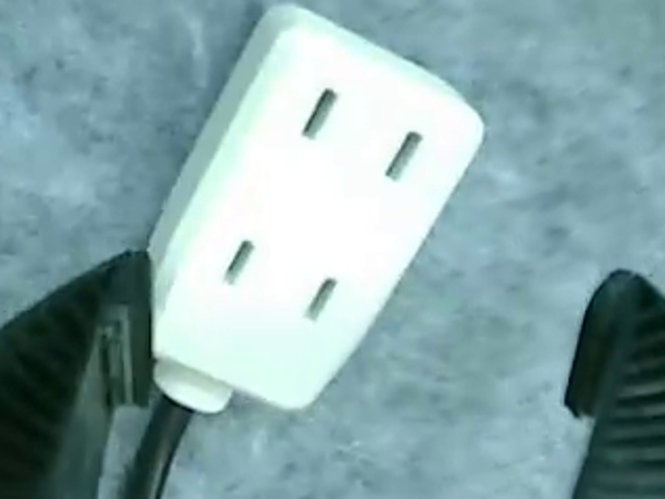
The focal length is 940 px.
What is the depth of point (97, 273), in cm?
12.0
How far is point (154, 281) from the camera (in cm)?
12.4
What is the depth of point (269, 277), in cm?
12.1
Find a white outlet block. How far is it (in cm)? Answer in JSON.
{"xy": [322, 202], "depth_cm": 11.9}
